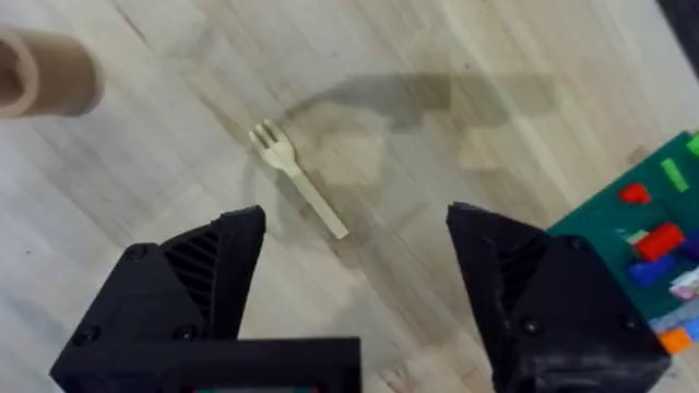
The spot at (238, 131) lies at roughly 12 inches from the camera.
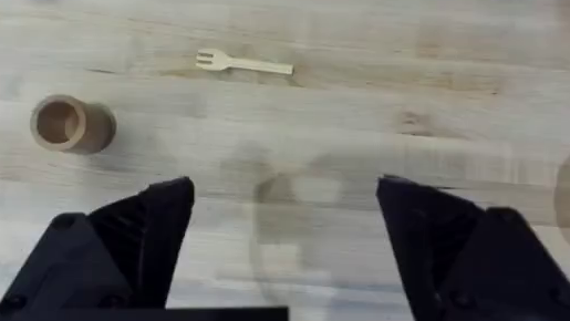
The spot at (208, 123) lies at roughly 19 inches from the camera.
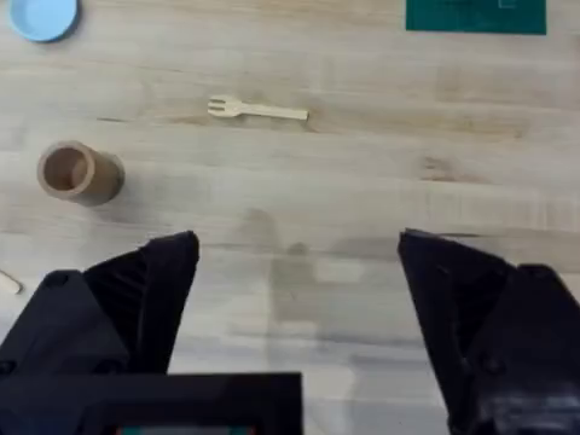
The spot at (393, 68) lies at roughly 20 inches from the camera.
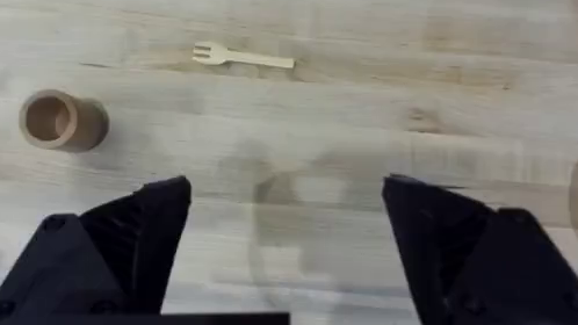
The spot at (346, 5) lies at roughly 19 inches from the camera.
